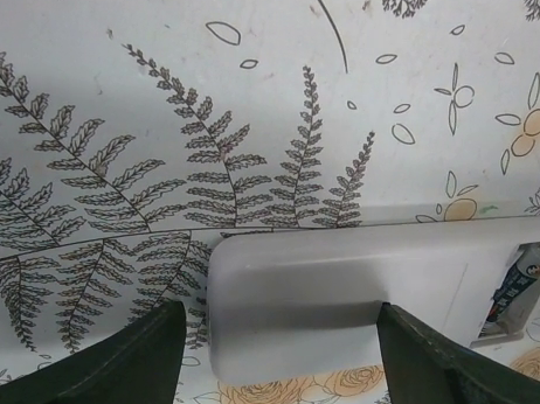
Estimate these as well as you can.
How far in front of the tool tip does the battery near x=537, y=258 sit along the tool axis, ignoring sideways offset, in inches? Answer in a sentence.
Ignoring sideways offset, the battery near x=537, y=258 is ahead of the fingertips along the tool axis by 0.9 inches.

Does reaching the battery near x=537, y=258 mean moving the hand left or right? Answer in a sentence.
The side of the gripper that the battery near x=537, y=258 is on is the right.

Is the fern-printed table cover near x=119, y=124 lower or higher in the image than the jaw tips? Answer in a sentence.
The fern-printed table cover near x=119, y=124 is higher in the image.

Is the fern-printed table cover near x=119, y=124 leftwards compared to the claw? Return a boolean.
True

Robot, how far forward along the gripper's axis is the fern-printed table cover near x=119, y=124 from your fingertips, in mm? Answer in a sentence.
Depth-wise, along the approach, the fern-printed table cover near x=119, y=124 lies in front of the fingers by 15 millimetres.

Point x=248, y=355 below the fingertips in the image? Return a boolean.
True.

